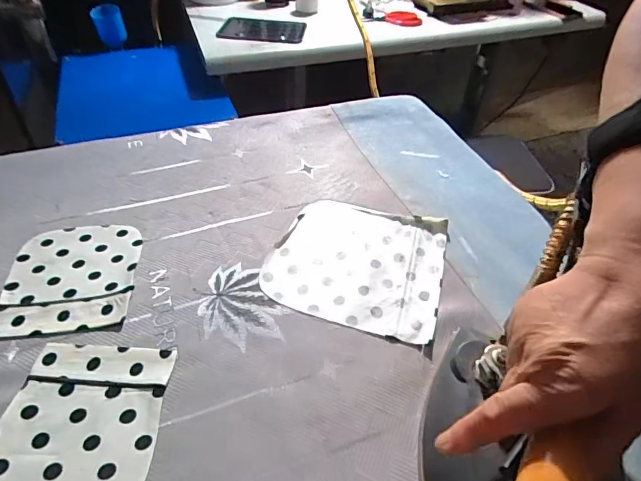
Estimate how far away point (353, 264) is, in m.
0.458
